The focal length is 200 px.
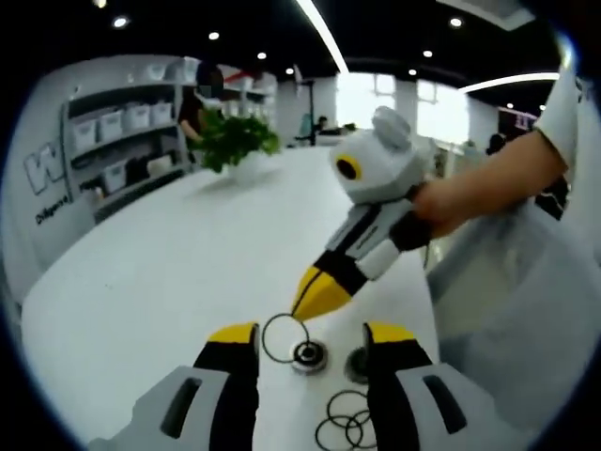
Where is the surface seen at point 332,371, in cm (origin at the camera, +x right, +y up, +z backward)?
(2.8, -14.8, -17.3)

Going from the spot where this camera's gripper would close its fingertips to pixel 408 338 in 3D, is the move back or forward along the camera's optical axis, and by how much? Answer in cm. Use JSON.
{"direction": "back", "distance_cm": 3.6}

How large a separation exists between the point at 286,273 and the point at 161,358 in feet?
0.765

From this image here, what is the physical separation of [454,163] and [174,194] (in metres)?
4.037

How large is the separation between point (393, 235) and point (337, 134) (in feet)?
12.780

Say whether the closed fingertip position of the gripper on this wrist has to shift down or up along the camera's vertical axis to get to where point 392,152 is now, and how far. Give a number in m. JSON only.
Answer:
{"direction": "up", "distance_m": 0.123}

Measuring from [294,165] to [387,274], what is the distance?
867 millimetres

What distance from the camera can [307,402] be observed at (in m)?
0.143

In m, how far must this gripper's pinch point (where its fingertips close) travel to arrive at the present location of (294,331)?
0.124

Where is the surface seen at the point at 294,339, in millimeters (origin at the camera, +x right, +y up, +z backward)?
(-14, -127, -211)

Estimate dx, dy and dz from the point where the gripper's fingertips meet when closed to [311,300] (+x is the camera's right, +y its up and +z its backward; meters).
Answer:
(0.000, 0.004, -0.036)

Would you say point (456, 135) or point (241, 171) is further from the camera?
point (456, 135)

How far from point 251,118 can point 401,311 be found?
78.0 centimetres

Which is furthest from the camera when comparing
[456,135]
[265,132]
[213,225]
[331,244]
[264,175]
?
[456,135]

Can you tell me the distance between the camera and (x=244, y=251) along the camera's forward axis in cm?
36.8

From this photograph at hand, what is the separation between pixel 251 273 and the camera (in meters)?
0.315

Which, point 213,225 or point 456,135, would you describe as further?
point 456,135

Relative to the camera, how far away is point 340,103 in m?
4.195

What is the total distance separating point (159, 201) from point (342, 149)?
2.805 ft

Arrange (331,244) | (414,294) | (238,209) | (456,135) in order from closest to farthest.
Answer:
1. (331,244)
2. (414,294)
3. (238,209)
4. (456,135)

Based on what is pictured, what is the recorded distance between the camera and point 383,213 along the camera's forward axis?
164 mm

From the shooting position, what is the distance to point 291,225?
453 mm

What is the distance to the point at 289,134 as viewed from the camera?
4628mm

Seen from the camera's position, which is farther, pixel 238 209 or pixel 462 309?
pixel 238 209

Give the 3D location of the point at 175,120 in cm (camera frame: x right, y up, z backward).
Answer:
(-159.4, 134.4, -176.7)

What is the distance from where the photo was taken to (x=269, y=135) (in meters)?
0.706

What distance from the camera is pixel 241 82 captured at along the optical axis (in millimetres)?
2617
